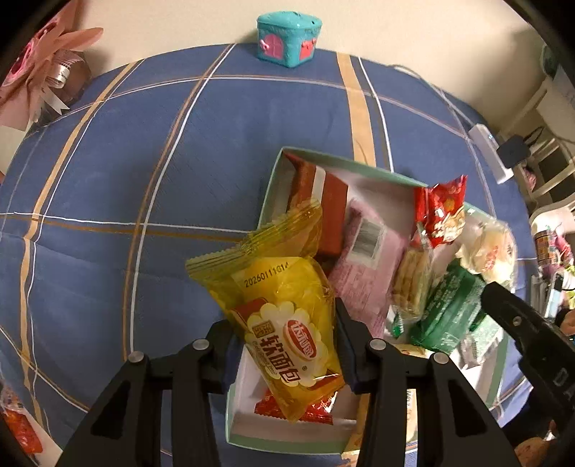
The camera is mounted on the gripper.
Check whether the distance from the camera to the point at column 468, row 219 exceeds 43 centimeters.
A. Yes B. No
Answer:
B.
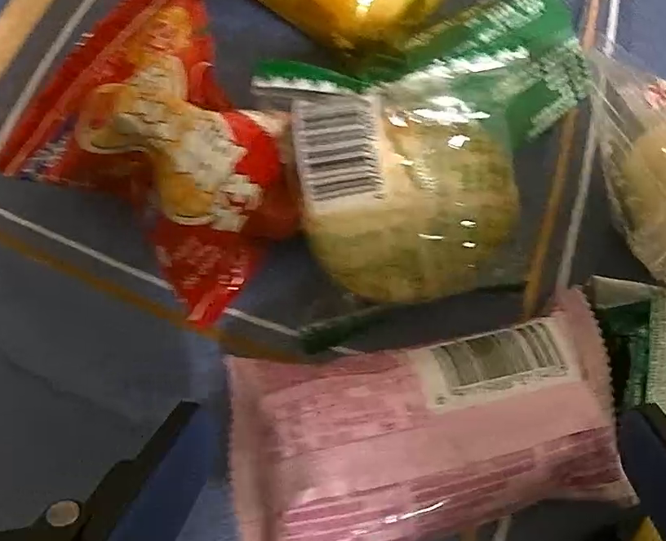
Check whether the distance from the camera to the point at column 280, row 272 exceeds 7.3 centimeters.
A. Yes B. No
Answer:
A.
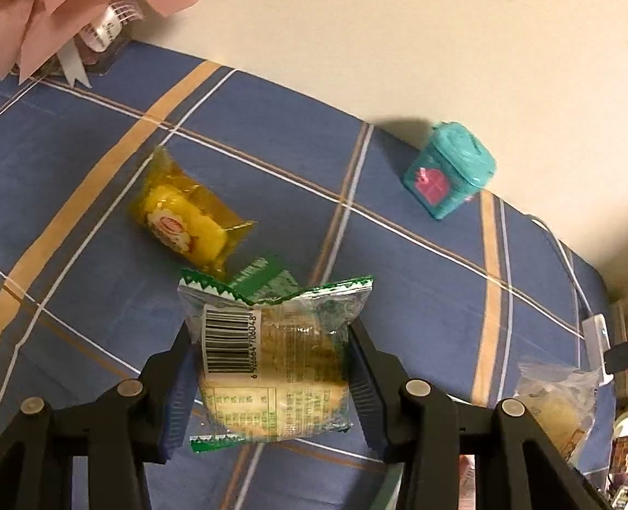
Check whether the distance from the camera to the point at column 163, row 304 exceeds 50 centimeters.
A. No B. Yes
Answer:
A.
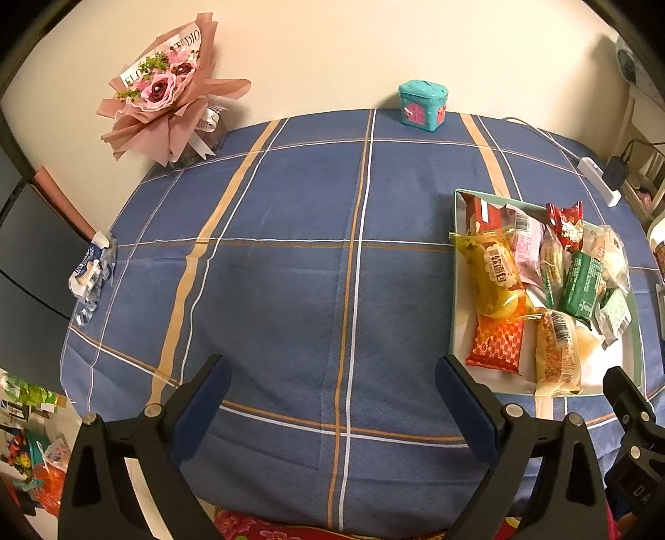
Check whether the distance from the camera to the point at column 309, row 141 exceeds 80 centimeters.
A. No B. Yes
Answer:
A.
